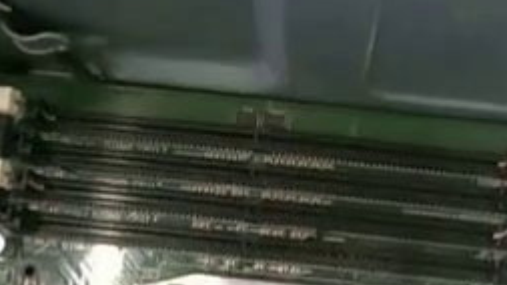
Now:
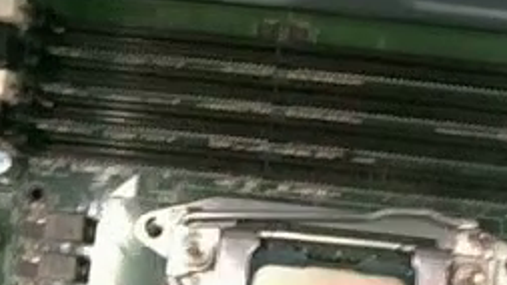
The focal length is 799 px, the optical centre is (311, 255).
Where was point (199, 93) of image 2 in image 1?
[181, 176]
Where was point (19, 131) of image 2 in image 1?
[12, 214]
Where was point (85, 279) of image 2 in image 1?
out of view
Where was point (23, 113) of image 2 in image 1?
[16, 196]
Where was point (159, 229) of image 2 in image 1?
out of view
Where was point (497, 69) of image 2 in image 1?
[459, 154]
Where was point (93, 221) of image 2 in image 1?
out of view
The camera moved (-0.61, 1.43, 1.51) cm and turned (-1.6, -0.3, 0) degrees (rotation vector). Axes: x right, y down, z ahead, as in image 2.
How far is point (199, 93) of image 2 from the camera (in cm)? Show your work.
Same point in image 1: (181, 176)
Lens distortion: small
With the camera's turn undone = (181, 176) rotated by (1.6, 0.3, 0) degrees = (185, 153)
Disparity in y = 153 - 93 = 60 px
Pixels from centre = 153 - 255 = -102 px
Depth = (focal length * move down - pixels from centre * move ahead) / disparity = (799 * 1.43 - (-102) * 1.51) / 60 = (1142.57 - (-154.02)) / 60 = 1296.59 / 60 = 21.6 cm
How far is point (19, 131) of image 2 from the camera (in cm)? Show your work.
Same point in image 1: (12, 214)
Lens distortion: small
With the camera's turn undone = (12, 214) rotated by (1.6, 0.3, 0) degrees = (16, 192)
Disparity in y = 192 - 131 = 61 px
Pixels from centre = 192 - 255 = -63 px
Depth = (focal length * move down - pixels from centre * move ahead) / disparity = (799 * 1.43 - (-63) * 1.51) / 61 = (1142.57 - (-95.13)) / 61 = 1237.7 / 61 = 20.3 cm
